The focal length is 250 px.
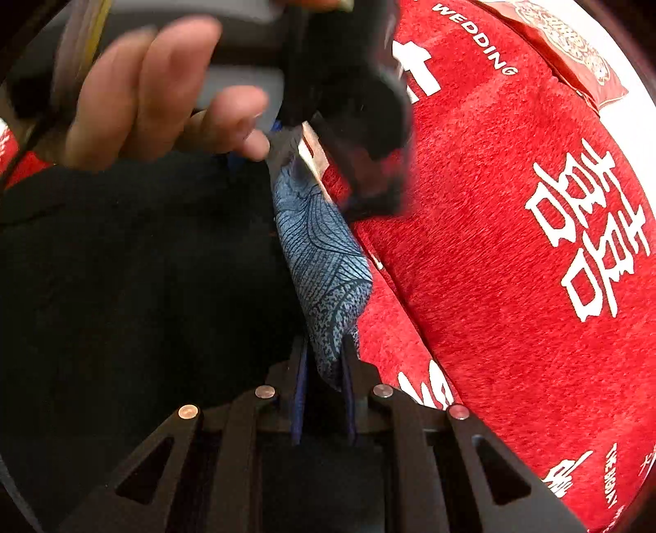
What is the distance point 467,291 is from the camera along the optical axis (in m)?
0.274

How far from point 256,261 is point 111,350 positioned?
0.339 ft

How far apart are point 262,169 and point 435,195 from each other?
0.210m

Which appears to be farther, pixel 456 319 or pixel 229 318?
pixel 456 319

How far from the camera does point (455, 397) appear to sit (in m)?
0.289

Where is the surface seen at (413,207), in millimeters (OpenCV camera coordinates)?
(116, -93, 303)

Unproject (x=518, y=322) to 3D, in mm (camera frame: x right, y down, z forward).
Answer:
(239, 52, 238)

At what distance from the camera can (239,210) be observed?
0.170 metres

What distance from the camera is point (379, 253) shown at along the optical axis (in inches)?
13.35

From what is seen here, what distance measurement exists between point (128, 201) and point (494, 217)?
0.353m

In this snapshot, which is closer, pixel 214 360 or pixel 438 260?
pixel 214 360

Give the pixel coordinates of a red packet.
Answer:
(574,45)

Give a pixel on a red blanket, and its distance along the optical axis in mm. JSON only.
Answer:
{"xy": [492, 205], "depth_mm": 249}

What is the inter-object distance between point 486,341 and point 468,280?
8.3 centimetres

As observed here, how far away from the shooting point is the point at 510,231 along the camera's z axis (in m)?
0.241

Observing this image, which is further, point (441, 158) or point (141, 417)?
point (441, 158)

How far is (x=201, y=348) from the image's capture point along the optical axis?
0.365ft

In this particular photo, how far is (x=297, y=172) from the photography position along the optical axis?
0.186m

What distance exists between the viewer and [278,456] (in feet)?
0.332

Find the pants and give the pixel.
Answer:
(324, 263)
